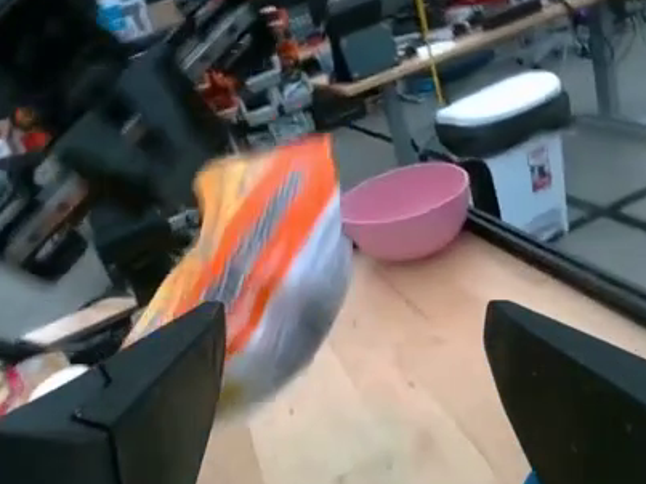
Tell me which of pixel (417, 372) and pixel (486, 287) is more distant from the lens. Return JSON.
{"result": "pixel (486, 287)"}
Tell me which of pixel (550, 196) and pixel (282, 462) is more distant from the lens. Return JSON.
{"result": "pixel (550, 196)"}
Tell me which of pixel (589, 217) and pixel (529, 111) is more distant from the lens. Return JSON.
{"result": "pixel (589, 217)"}
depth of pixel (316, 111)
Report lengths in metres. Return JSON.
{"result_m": 2.29}
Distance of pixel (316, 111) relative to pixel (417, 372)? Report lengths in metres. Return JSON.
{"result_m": 1.98}
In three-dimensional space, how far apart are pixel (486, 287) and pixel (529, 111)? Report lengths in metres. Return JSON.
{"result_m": 1.46}
